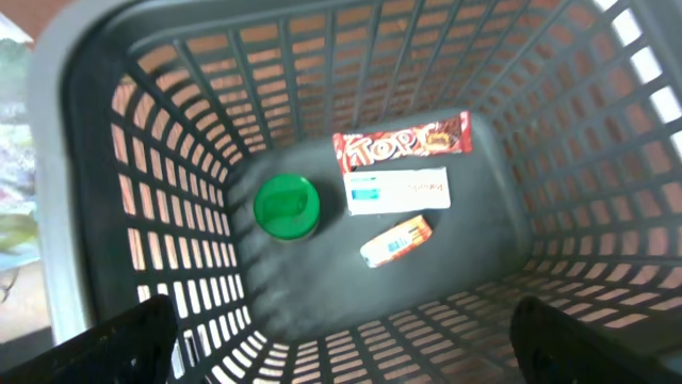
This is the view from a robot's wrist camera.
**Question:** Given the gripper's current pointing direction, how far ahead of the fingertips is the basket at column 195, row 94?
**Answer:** Roughly 0.223 m.

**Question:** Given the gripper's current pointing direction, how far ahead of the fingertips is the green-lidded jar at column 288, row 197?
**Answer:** Roughly 0.238 m.

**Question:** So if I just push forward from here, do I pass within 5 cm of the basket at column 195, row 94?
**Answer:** No.

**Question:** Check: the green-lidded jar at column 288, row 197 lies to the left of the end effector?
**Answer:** Yes.

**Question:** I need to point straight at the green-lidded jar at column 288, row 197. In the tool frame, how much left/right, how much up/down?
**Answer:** 0.055 m to the left, then 0.086 m down.

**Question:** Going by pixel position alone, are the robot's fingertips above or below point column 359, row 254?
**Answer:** Below.

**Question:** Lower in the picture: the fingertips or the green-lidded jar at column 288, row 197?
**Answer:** The fingertips.

